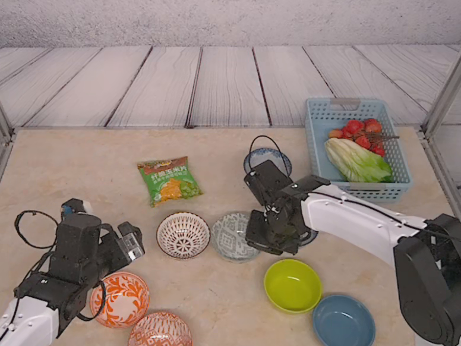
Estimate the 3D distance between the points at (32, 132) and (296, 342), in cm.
86.9
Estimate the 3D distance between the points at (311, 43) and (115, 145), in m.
0.57
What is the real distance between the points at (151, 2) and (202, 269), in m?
0.60
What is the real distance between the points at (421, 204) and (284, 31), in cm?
52.7
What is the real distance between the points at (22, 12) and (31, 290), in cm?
67.6
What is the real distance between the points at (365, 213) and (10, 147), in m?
0.97
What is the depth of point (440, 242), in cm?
55.5
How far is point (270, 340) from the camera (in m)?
0.87
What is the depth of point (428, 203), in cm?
107.7
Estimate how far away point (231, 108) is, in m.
1.23
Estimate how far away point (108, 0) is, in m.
1.00
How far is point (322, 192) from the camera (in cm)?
67.6
